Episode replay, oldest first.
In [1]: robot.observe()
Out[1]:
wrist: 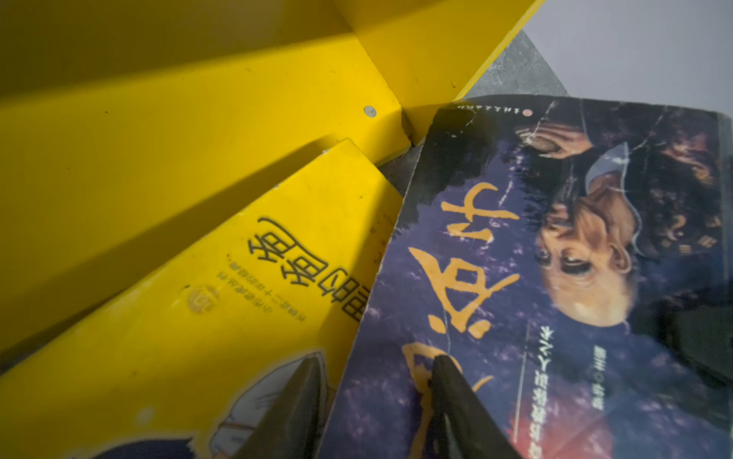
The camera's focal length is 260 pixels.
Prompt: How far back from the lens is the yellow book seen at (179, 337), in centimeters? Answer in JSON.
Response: {"answer_cm": 8.2}

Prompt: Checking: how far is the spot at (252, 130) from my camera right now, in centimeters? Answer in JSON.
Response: {"answer_cm": 16.2}

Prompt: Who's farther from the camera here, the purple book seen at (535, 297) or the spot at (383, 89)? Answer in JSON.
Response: {"answer": "spot at (383, 89)"}

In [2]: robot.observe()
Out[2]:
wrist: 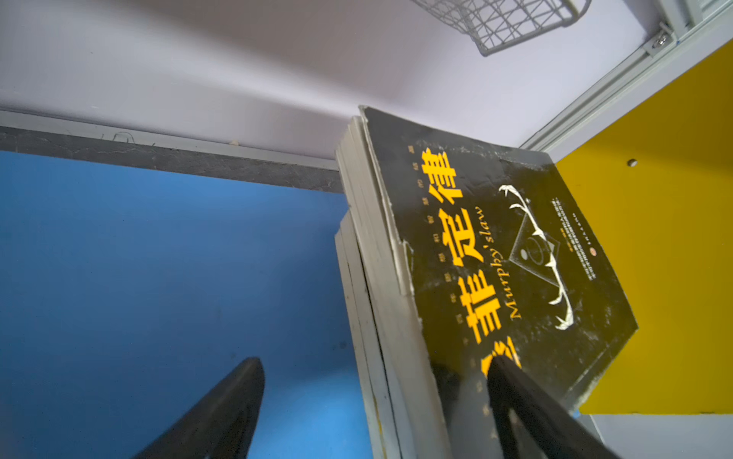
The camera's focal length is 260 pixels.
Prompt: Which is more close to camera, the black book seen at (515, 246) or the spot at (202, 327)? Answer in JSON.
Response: {"answer": "spot at (202, 327)"}

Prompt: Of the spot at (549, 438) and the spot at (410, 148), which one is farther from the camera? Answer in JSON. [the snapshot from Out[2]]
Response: {"answer": "spot at (410, 148)"}

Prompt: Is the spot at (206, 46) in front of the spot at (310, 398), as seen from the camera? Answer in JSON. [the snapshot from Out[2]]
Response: {"answer": false}

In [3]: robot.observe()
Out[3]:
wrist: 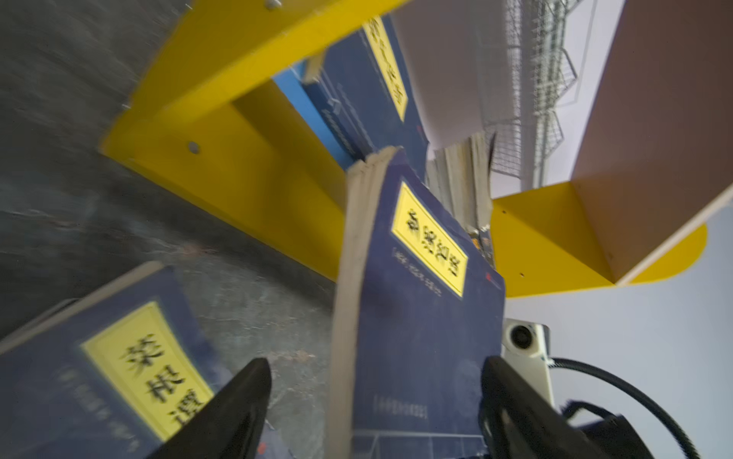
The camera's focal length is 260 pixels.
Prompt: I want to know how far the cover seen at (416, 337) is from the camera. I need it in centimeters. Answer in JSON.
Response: {"answer_cm": 13.6}

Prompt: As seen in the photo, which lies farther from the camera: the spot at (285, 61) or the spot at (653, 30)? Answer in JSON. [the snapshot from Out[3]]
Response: {"answer": "spot at (653, 30)"}

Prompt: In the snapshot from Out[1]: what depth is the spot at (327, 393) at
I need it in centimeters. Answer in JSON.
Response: {"answer_cm": 9.6}

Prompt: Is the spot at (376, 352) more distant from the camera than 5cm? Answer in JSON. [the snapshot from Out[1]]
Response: {"answer": true}

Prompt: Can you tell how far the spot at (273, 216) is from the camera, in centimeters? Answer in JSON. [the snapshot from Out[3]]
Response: {"answer_cm": 28.1}

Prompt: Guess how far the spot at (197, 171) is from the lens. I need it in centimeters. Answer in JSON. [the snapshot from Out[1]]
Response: {"answer_cm": 14.4}

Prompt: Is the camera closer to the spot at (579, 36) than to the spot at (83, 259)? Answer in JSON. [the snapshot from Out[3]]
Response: {"answer": false}

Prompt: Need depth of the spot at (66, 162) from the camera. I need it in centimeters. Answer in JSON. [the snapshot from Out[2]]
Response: {"answer_cm": 13.1}

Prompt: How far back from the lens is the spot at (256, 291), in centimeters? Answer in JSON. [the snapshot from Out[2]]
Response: {"answer_cm": 14.6}

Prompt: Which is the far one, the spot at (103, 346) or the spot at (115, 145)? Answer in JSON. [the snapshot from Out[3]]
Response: {"answer": "spot at (115, 145)"}

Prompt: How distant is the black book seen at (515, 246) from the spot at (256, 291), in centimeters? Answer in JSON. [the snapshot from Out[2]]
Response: {"answer_cm": 15.4}

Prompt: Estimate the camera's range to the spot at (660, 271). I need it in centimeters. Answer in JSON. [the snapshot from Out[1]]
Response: {"answer_cm": 9.6}

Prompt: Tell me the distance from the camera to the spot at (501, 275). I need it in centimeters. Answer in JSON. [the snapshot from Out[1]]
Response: {"answer_cm": 10.5}

